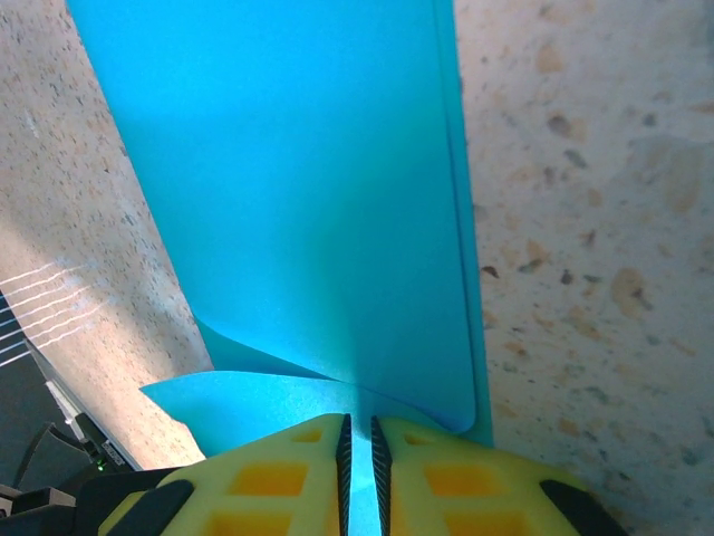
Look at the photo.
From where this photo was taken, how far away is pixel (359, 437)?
About 10.1 cm.
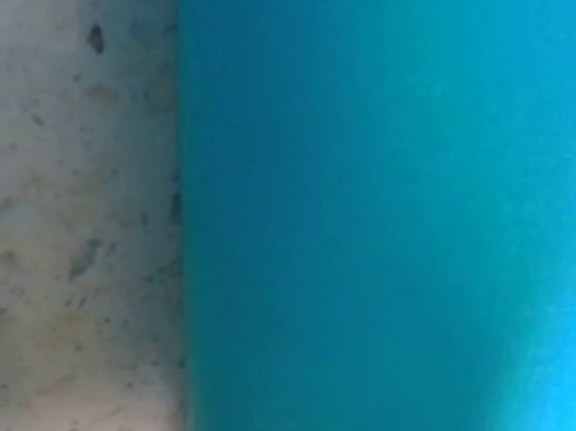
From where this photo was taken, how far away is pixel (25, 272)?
About 6.6 cm.
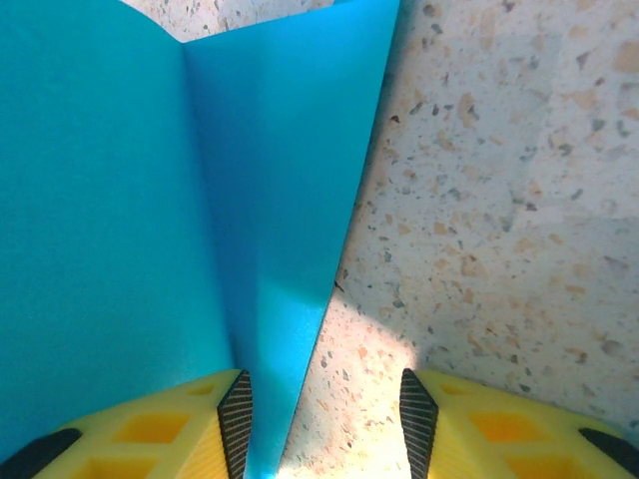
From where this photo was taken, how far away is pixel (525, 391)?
About 7.4 cm.
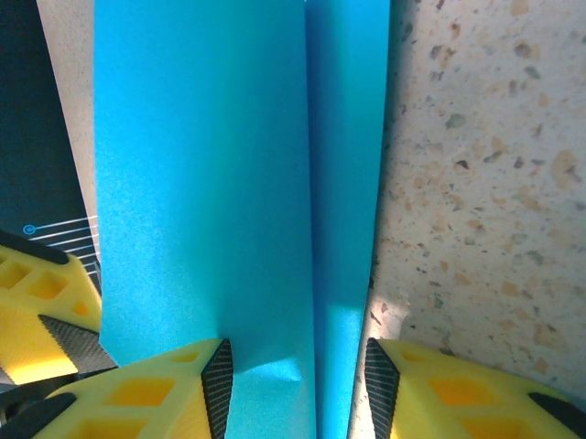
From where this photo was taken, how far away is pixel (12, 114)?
About 57.5 cm.
